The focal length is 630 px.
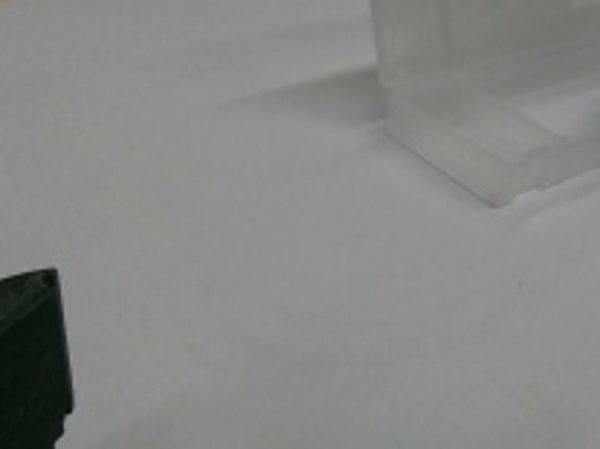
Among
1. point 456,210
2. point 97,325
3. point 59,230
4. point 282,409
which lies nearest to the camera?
point 282,409

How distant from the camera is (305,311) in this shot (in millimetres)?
198

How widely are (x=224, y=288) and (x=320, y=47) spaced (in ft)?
0.733

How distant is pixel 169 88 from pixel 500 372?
0.222m

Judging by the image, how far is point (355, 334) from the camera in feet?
0.625

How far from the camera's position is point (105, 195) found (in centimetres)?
24.4

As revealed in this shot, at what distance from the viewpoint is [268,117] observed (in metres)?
0.304

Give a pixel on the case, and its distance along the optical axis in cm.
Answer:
(540, 56), 34.0 cm

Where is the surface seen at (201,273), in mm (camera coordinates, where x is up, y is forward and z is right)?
(-17, 210, -33)

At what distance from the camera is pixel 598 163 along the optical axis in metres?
0.284

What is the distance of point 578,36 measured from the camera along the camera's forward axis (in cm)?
35.2

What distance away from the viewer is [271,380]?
17.4 centimetres

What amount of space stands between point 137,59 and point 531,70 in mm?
216

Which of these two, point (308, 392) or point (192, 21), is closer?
point (308, 392)

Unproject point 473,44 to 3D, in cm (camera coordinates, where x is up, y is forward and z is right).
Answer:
(8.8, 31.0, 8.6)

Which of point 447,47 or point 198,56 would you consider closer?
point 447,47

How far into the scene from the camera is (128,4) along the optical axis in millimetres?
428

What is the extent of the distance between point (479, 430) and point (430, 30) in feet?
0.640
